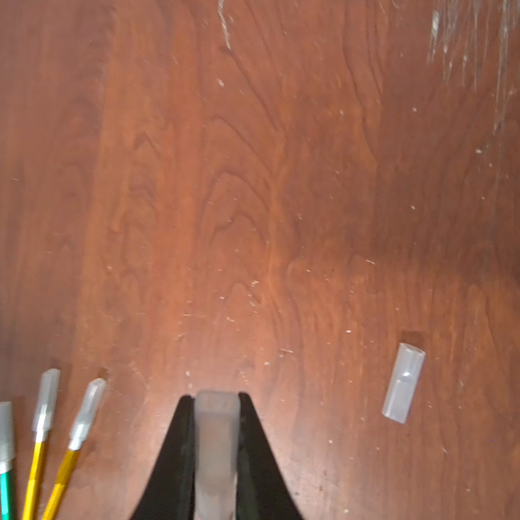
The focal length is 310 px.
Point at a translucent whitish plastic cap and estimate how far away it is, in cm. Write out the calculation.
Pixel: (410, 355)
Opposite edges: (392, 419), (413, 346)
Apparent span = √((413 − 392)² + (419 − 346)²) = 76 px
True span ≈ 4.3 cm
Depth = focal length × true span / apparent span = 310 × 4.3 / 76 = 17.5 cm
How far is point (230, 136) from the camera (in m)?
0.231
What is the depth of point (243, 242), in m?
0.221
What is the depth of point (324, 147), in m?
0.213
